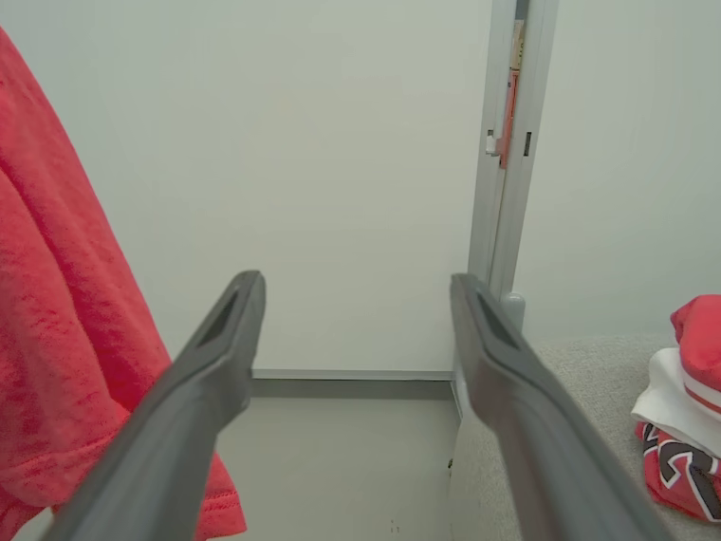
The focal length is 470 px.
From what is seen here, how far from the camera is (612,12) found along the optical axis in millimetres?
602

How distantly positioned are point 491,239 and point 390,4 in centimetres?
37.7

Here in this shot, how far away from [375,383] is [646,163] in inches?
23.51

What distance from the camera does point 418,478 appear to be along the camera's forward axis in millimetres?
732

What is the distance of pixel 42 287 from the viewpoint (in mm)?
149

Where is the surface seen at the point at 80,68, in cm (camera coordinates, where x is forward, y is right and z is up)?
(62.5, -40.0, 28.8)

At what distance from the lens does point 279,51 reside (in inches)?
24.52

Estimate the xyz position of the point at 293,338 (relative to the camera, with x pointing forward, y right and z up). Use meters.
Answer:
(0.814, -0.117, -0.118)

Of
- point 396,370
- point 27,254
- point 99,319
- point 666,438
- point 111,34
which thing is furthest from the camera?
point 396,370

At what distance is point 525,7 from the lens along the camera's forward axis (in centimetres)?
61.7

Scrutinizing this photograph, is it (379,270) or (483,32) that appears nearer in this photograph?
(483,32)

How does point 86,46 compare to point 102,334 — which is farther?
point 86,46

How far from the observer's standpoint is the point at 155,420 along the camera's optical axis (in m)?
0.072

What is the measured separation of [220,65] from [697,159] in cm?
70.3

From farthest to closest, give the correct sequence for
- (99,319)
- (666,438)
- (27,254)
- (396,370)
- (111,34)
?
(396,370), (111,34), (666,438), (99,319), (27,254)

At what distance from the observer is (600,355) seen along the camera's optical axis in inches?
17.21

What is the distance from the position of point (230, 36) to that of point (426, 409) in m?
0.695

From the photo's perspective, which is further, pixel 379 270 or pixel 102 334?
pixel 379 270

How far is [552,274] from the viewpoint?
76.4 centimetres

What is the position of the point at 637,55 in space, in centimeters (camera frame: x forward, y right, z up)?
(62.4, 37.7, 29.2)

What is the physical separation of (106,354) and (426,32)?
1.958 feet

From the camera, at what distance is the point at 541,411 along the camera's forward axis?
7.5cm

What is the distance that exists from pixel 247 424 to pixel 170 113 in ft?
1.753
